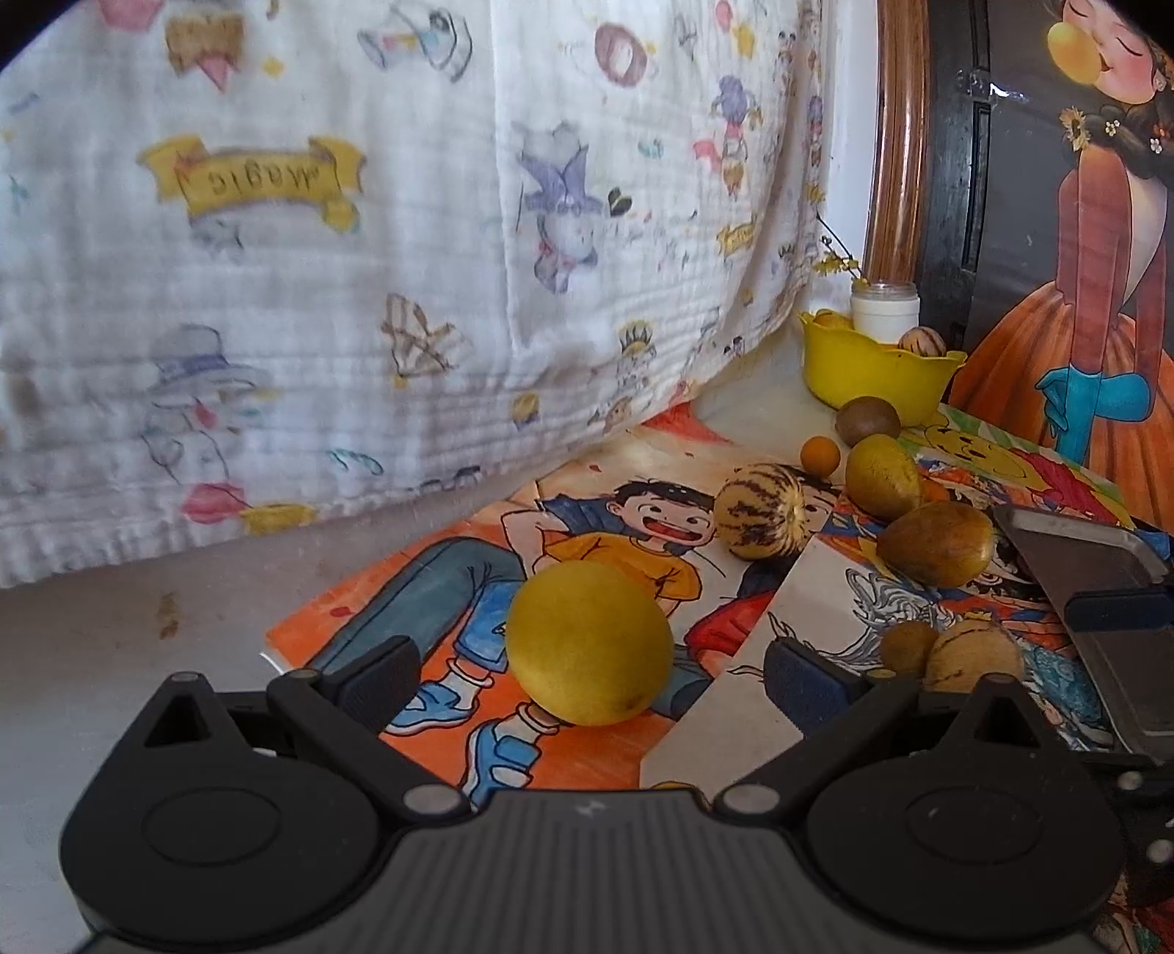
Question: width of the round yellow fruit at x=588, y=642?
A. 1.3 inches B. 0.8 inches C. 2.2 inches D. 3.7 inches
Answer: C.

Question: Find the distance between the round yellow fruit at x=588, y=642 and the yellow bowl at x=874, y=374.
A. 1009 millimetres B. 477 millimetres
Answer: B.

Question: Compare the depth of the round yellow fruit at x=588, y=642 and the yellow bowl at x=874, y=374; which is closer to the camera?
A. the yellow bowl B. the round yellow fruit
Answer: B.

